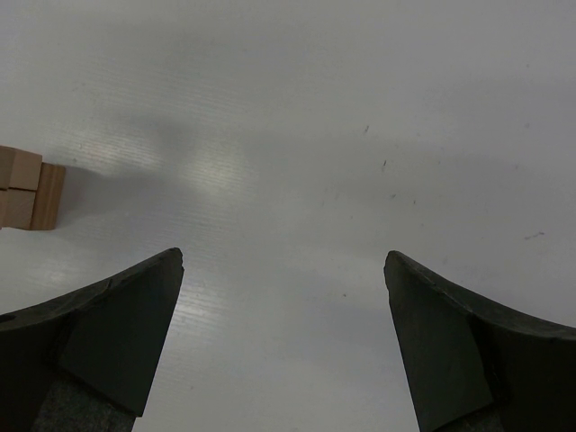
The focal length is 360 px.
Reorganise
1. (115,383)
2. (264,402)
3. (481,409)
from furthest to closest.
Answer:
(264,402)
(115,383)
(481,409)

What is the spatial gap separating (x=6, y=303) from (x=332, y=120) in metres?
0.344

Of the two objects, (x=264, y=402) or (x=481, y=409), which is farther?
(x=264, y=402)

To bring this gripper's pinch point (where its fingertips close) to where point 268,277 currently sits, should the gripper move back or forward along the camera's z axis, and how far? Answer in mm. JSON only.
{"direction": "forward", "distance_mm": 170}

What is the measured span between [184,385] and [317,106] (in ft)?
0.921

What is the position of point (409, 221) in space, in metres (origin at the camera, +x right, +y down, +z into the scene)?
(0.102, 0.007, 0.318)

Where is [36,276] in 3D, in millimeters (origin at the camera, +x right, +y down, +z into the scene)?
(-239, 58, 322)

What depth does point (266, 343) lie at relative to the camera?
31.7cm

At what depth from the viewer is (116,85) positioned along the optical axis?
32.6cm

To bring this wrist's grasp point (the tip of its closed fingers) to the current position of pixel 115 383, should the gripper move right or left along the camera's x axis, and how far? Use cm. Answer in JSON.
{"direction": "left", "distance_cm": 4.4}

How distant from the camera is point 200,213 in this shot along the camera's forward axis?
1.054 feet

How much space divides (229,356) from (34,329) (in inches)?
10.67

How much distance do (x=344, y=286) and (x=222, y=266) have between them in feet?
0.364

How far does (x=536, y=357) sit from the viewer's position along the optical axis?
0.180ft

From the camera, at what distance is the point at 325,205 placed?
320 mm

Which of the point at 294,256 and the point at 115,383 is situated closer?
the point at 115,383

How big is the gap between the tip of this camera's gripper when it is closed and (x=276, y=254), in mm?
171

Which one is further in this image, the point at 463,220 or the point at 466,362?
the point at 463,220

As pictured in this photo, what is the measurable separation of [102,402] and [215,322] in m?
0.234

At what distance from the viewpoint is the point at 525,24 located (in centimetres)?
32.1

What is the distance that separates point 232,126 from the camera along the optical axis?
32.3cm

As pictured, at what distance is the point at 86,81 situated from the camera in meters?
0.326

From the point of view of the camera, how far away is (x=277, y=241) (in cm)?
31.9

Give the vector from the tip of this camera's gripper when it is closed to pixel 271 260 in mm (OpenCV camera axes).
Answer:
(-16, 23, 170)

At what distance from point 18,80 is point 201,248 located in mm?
234

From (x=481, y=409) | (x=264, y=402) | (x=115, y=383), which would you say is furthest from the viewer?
(x=264, y=402)

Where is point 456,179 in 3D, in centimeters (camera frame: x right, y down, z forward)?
(14.6, -3.1, 31.8)
